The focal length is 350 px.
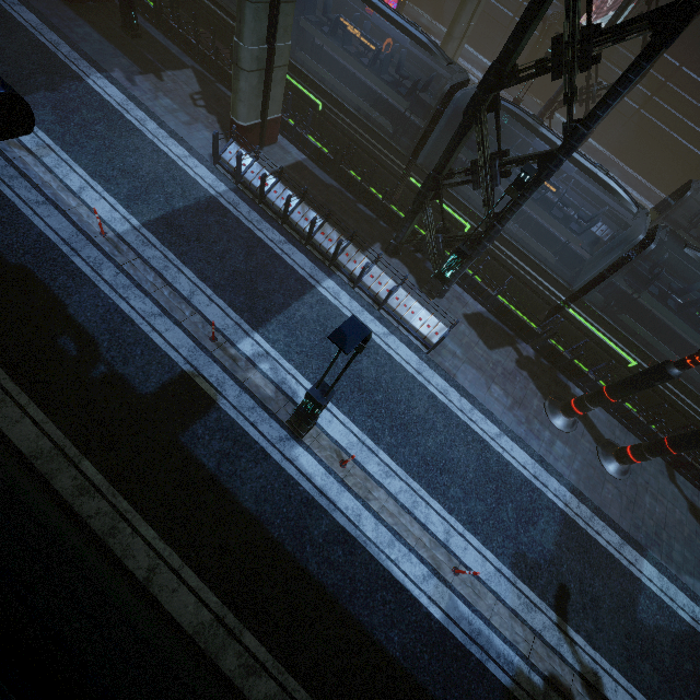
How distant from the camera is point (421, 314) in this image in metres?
12.3

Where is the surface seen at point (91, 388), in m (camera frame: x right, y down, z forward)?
(-6.21, 0.93, 8.40)

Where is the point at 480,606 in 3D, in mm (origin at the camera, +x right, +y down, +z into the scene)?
(3308, 6492, 8859)

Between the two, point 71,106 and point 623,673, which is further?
point 71,106

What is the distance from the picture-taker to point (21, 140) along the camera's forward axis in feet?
36.6

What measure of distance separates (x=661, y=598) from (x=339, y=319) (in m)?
13.1

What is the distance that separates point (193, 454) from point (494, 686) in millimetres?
8916

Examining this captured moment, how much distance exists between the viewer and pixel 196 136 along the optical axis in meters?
13.8

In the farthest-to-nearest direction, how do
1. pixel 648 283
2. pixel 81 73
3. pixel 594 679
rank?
pixel 81 73, pixel 648 283, pixel 594 679

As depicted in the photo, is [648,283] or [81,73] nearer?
[648,283]

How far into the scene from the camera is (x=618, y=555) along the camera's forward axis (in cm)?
1089

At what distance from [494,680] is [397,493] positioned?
4.56 meters

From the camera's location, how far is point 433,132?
43.2ft

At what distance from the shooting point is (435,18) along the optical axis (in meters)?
30.6

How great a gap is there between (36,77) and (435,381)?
17.9m

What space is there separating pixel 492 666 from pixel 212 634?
21.5 ft

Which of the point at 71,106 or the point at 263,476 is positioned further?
the point at 71,106

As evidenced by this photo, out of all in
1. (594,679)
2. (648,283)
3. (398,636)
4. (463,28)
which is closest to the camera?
(398,636)

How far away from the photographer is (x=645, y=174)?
2823 cm

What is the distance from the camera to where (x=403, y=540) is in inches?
357

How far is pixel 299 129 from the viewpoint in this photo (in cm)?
1496

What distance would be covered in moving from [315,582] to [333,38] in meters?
19.7

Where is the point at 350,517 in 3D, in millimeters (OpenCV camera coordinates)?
(14, 4265, 8891)
